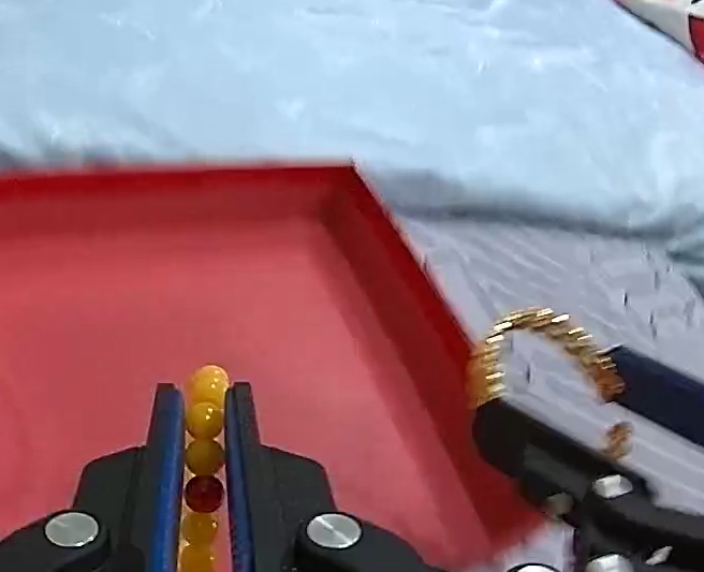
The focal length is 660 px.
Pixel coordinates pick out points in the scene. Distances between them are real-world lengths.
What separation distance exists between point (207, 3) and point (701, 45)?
0.89 metres

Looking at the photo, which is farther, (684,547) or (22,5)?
(22,5)

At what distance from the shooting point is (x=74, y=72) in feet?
1.28

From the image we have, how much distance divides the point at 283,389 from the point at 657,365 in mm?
185

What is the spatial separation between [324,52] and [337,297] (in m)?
0.24

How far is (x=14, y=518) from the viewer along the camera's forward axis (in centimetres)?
23.1

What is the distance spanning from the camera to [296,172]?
37.8cm

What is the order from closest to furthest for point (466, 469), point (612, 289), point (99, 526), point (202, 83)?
point (99, 526) → point (466, 469) → point (202, 83) → point (612, 289)

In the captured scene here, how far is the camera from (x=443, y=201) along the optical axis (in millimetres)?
452

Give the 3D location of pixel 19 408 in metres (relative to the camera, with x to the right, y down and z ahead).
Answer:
(-0.145, 0.057, 0.264)

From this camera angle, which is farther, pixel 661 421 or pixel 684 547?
pixel 661 421

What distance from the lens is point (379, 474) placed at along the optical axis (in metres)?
0.31

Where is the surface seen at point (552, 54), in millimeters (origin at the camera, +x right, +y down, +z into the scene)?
(236, -252, 694)

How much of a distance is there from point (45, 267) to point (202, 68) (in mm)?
197

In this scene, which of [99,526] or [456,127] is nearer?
[99,526]

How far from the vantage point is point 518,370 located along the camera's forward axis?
15.07 inches

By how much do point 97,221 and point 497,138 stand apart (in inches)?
12.27

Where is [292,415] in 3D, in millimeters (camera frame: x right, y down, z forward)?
(-27, 62, 314)

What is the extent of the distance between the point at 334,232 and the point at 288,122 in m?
0.08

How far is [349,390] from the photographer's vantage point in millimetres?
335

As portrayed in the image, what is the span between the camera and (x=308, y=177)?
38.5 cm

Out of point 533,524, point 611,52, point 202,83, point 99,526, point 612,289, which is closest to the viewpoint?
point 99,526

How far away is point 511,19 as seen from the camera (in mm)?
735
